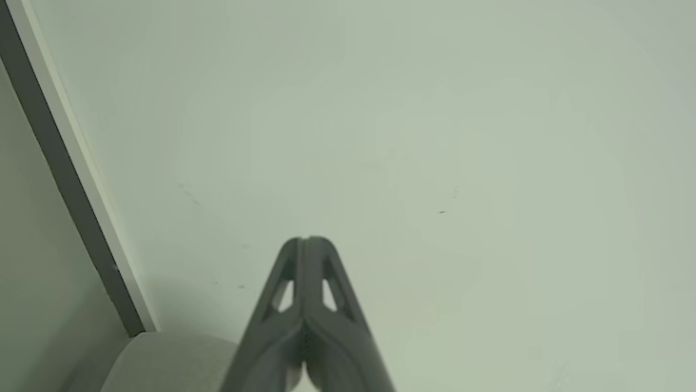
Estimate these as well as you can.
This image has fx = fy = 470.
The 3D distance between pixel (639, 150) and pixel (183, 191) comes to 60 centimeters.
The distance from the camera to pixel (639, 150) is 61 centimeters.
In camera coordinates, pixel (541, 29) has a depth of 57 centimeters.
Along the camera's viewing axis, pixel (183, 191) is 67 centimeters out.
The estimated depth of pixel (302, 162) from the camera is 65 centimeters.
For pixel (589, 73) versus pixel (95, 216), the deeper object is pixel (95, 216).
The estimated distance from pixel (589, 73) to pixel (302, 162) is 37 centimeters.
